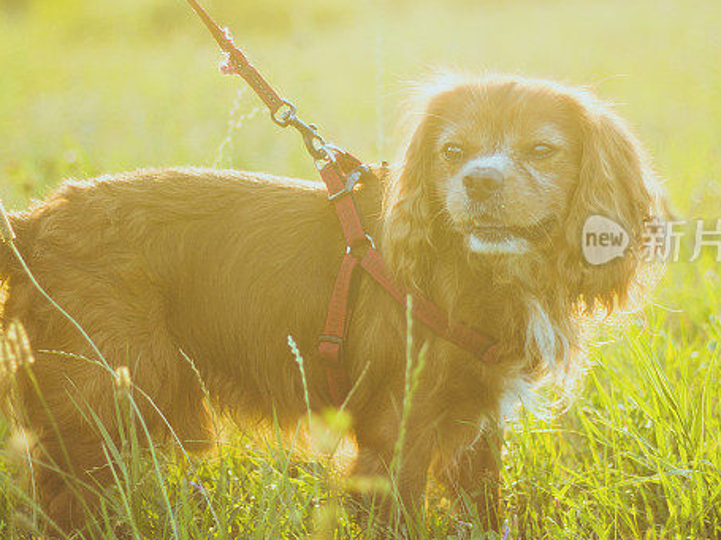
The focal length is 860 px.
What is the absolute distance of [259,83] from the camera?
2.58 metres

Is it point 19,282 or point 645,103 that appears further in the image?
point 645,103

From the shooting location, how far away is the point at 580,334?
2.57 meters

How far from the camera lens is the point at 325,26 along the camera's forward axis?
1676 cm

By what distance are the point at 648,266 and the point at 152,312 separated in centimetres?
144

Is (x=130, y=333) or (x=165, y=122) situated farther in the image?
(x=165, y=122)

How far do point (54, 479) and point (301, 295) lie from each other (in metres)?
0.88

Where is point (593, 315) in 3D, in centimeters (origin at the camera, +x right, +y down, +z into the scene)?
(69, 13, 261)

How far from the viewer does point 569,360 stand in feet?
8.17

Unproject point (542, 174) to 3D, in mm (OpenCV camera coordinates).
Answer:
(500, -264, 2403)

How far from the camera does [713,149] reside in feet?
18.7

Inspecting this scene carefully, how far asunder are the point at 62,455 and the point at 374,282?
39.3 inches

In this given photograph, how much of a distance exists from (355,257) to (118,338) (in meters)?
0.69

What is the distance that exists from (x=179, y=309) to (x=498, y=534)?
110cm

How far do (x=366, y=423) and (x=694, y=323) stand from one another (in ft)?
5.43

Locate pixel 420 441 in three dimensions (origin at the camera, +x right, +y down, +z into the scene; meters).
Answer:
(0.16, 0.46, 2.37)

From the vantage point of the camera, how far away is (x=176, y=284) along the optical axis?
247 centimetres

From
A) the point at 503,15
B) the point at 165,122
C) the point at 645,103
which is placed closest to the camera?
the point at 165,122

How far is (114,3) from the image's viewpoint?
18.0 meters

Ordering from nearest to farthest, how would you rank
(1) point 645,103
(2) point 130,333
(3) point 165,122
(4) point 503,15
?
(2) point 130,333
(3) point 165,122
(1) point 645,103
(4) point 503,15

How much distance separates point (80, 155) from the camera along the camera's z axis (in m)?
3.23

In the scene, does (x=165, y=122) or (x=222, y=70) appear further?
(x=165, y=122)

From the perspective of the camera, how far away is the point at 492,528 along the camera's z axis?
264 centimetres
